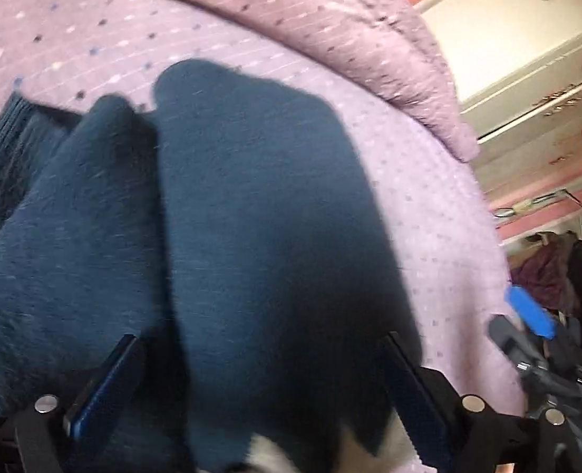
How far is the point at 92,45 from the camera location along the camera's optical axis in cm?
20.5

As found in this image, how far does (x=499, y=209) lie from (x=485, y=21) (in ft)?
5.347

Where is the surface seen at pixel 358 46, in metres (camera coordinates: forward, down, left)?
(0.468, -0.313, -0.118)

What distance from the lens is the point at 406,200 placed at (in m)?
0.503

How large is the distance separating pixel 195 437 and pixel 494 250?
1.054m

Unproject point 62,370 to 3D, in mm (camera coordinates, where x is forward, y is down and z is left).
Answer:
(83, 45, 76)

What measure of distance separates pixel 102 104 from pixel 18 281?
0.089m

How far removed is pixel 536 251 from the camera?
5.299 ft

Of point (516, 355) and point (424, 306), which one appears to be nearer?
point (516, 355)

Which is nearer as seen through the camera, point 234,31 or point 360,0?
point 234,31

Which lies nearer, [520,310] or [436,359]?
[520,310]

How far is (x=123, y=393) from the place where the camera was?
0.081m

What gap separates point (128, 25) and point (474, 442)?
1.213 ft

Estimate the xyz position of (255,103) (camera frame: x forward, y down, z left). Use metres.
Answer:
(0.197, -0.086, 0.021)

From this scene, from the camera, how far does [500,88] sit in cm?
109.6

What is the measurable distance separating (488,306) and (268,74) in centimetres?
71.2

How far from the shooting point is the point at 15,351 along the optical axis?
7.2cm

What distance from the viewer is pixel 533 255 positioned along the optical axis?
5.300ft

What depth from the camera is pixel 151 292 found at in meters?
0.119

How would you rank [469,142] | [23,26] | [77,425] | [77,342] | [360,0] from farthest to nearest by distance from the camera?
[469,142]
[360,0]
[23,26]
[77,342]
[77,425]

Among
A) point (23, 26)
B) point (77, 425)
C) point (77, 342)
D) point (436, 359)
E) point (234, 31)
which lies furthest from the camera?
point (436, 359)

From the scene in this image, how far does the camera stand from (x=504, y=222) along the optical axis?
2.218 m

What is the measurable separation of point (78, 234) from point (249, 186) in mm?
87
